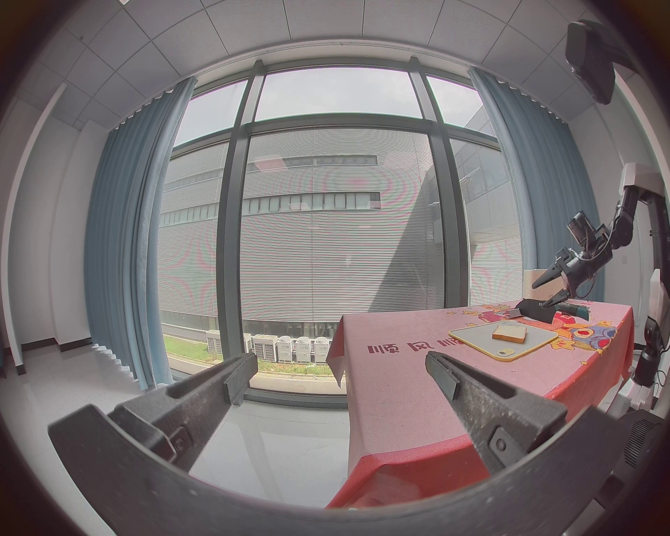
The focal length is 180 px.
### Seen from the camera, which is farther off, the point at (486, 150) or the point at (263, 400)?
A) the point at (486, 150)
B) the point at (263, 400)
A) the point at (486, 150)

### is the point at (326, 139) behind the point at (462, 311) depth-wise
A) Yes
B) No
A) Yes

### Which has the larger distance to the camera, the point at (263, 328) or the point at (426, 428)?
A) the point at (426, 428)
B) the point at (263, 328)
B) the point at (263, 328)

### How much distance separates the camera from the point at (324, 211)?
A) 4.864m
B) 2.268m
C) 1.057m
C) 1.057m

